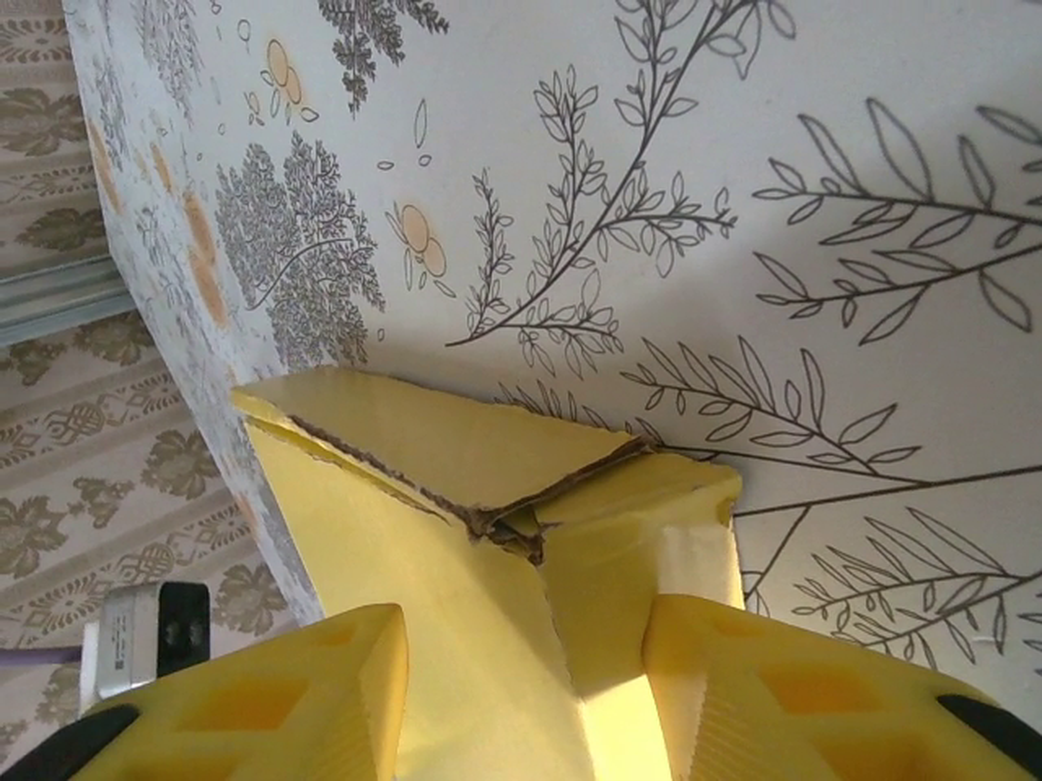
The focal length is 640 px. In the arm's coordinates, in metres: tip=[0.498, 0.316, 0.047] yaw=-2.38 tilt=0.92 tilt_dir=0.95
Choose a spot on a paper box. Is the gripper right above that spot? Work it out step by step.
Paper box: pixel (526, 536)
Going straight down, the gripper lands at: (533, 632)
Gap right in the picture ~ 0.000 m
Gap up in the picture ~ 0.020 m
Picture right, in the arm's axes = (cos(yaw), sin(yaw)) = (cos(-2.38), sin(-2.38)) = (-0.724, -0.690)
Picture up, in the arm's axes = (-sin(yaw), cos(yaw)) = (0.690, -0.724)
Move = gap right * picture right + gap up * picture up = 0.000 * (-0.724, -0.690) + 0.020 * (0.690, -0.724) = (0.014, -0.014) m
Goal = tip + move = (0.498, 0.316) + (0.014, -0.014) = (0.512, 0.302) m
Distance to move = sqrt(0.014**2 + (-0.014)**2) = 0.01980 m
Lined up (within 0.02 m)? 0.01980 < 0.02, so yes
